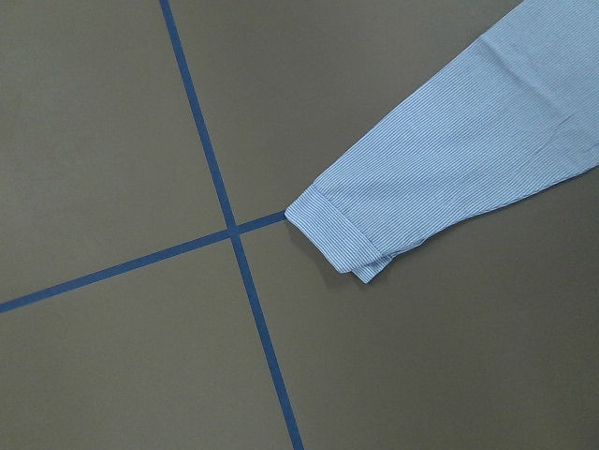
Point (x=465, y=78) appears at a camera distance of 46.4 centimetres.
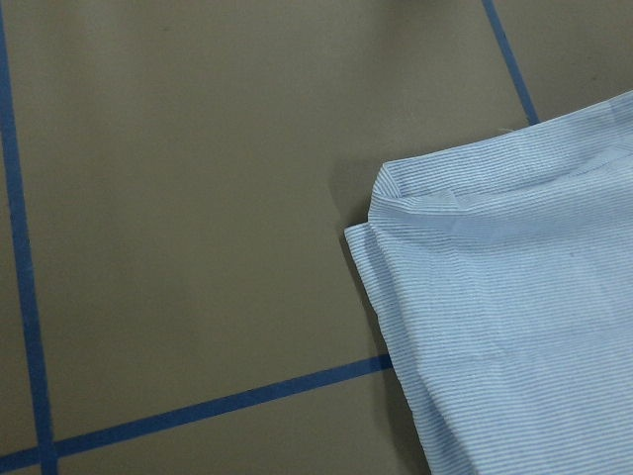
Point (x=194, y=143) appears at a camera distance of 33.1 centimetres.
